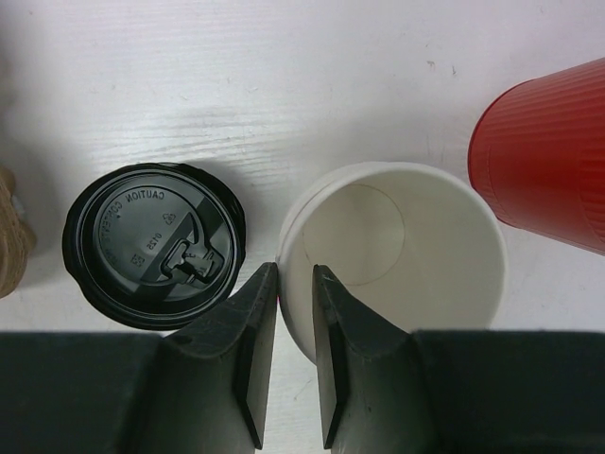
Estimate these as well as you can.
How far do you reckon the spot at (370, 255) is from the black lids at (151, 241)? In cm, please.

13.1 centimeters

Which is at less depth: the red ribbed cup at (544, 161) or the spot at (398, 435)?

the spot at (398, 435)

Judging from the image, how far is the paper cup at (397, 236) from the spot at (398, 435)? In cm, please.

19.8 centimeters

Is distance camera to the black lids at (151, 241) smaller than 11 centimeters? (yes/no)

no

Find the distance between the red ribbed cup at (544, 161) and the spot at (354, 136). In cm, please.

11.7 centimeters

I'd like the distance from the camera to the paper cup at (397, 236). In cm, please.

22.8 centimeters

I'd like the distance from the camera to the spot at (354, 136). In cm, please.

25.9 centimeters

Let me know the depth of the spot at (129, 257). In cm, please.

21.1 centimeters

